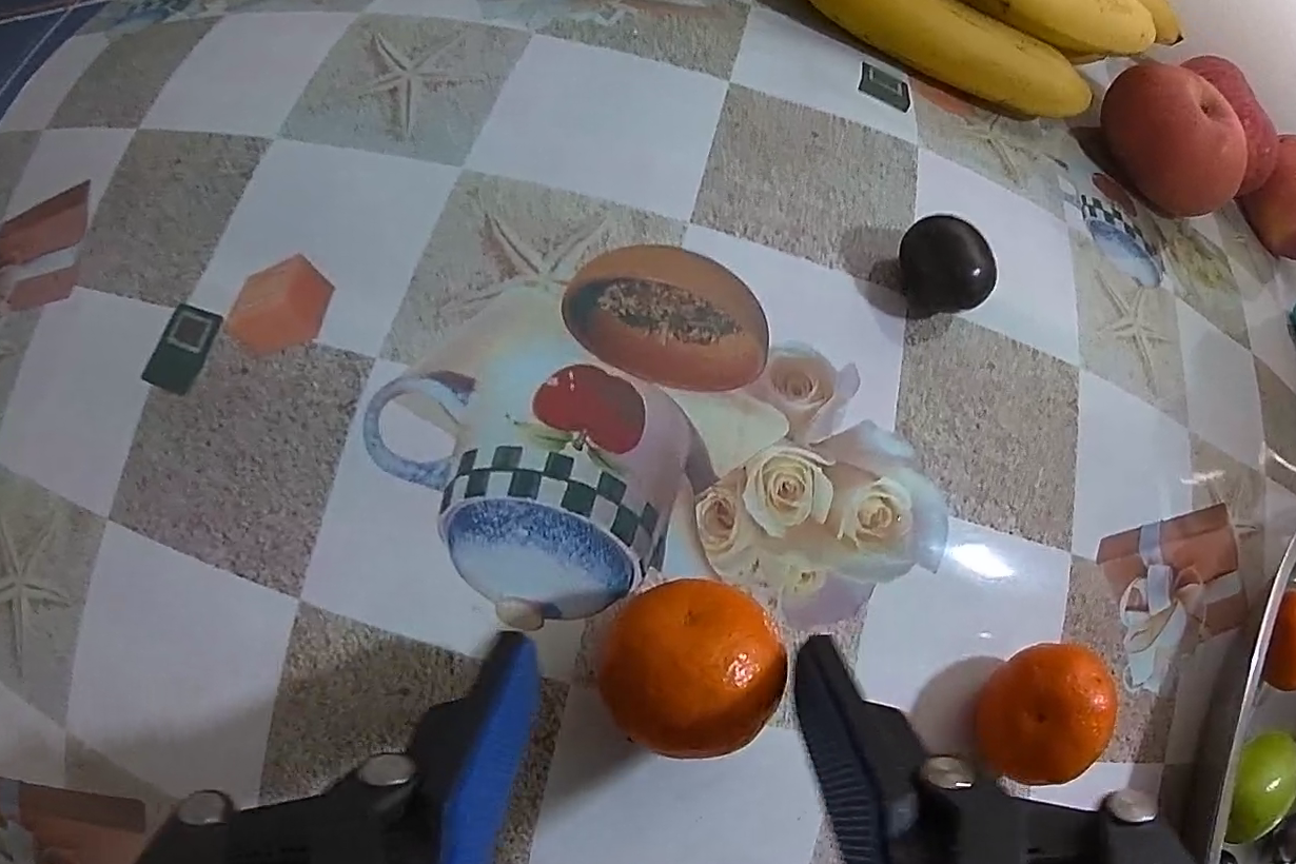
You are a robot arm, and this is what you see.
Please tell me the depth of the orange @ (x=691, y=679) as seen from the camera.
From the viewpoint of this photo, the orange @ (x=691, y=679) is 11.3 cm away.
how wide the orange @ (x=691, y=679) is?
The physical width of the orange @ (x=691, y=679) comes out to 3.5 cm.
